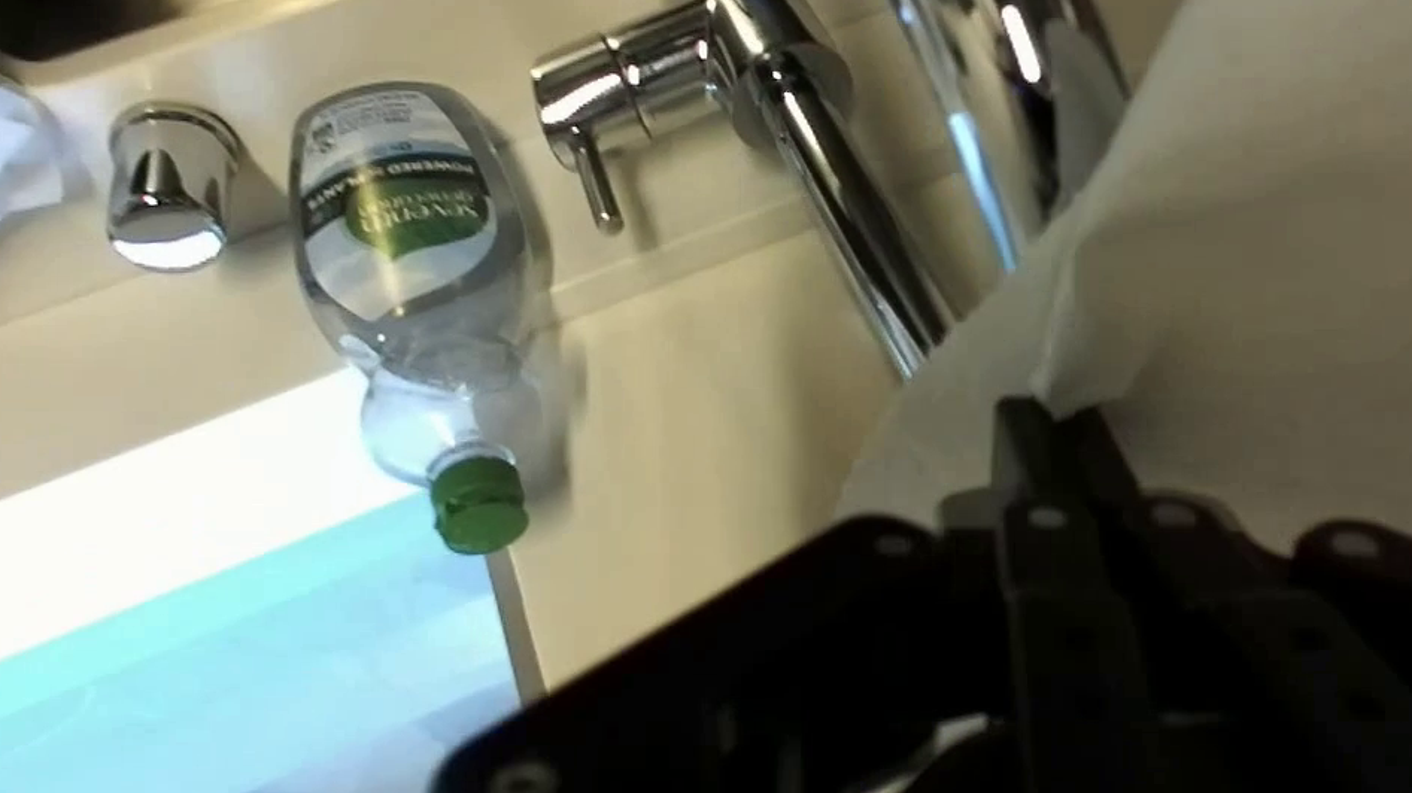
1. If a tape measure were stretched from the faucet near <734, 55> to the dish soap bottle near <409, 227>, which way would it unroll in the image, left or right? Format: JSON
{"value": "left"}
2. Which way should the camera turn, left or right, for the white paper towel near <1403, 286> to leave the frame before whatever is at the centre of the current view does? Format: JSON
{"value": "left"}
3. If the dish soap bottle near <409, 227> were pushed sideways toward the image's nearest edge, would it go right or left? Format: JSON
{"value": "left"}
